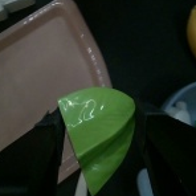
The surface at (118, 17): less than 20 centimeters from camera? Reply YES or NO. NO
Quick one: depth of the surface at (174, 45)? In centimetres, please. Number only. 32.9
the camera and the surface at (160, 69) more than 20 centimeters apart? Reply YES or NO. YES
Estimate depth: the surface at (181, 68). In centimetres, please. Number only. 32.6
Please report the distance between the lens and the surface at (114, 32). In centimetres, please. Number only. 32.2
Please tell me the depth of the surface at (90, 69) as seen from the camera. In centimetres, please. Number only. 30.5
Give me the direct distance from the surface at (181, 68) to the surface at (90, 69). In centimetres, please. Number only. 14.3
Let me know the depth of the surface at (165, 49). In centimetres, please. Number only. 32.7
